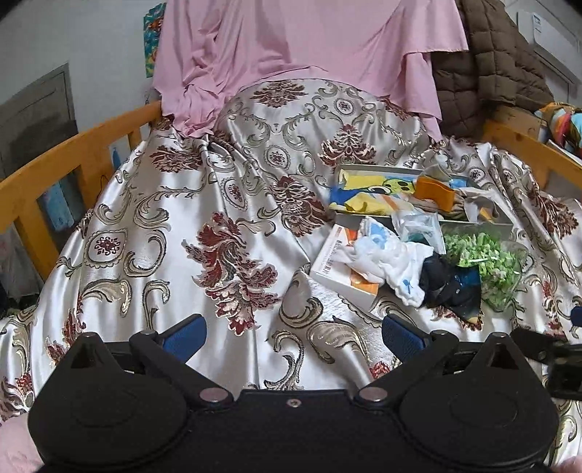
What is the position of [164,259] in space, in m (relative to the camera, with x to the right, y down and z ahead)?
(-0.133, 0.008, 0.256)

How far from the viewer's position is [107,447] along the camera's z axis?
0.034 m

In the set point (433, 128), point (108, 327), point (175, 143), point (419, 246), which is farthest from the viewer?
point (433, 128)

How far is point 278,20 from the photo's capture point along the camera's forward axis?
76.0cm

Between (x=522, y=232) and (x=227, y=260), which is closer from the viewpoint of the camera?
(x=227, y=260)

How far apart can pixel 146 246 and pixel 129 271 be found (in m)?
0.038

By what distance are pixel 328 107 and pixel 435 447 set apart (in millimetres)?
763

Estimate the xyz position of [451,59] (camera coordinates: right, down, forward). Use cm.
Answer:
(53.0, -64.9, 62.9)

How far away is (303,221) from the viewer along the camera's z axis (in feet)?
1.422

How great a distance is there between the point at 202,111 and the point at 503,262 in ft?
2.825

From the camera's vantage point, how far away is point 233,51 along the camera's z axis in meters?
0.819

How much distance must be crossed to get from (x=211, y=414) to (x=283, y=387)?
0.167 m

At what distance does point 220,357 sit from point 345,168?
0.524 meters

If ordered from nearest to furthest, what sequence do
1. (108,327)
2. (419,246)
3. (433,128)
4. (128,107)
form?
(108,327), (419,246), (433,128), (128,107)

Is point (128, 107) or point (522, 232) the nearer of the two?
point (522, 232)

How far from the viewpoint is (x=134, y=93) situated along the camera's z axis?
91.9 cm

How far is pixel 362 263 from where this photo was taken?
10.73 inches

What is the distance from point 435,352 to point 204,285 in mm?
224

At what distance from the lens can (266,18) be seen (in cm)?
76.1

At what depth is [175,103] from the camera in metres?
0.706

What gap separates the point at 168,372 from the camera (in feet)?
0.221

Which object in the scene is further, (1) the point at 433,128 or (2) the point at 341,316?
(1) the point at 433,128

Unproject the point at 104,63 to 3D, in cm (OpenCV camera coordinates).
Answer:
(-87.6, -87.1, 79.2)
